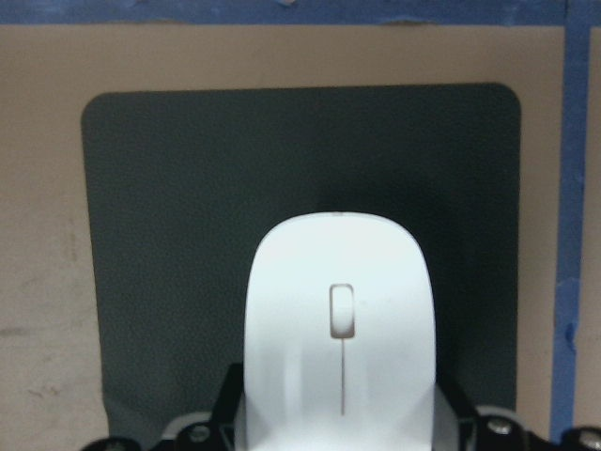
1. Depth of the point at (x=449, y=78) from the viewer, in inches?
About 6.5 inches
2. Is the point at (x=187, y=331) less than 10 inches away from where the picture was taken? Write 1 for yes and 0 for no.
1
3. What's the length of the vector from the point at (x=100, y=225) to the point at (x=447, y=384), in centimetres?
About 13.5 centimetres
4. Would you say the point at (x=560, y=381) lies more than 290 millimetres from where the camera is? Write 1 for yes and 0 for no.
0
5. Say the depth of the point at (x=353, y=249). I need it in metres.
About 0.131 metres
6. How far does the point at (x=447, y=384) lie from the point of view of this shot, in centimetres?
About 13.4 centimetres
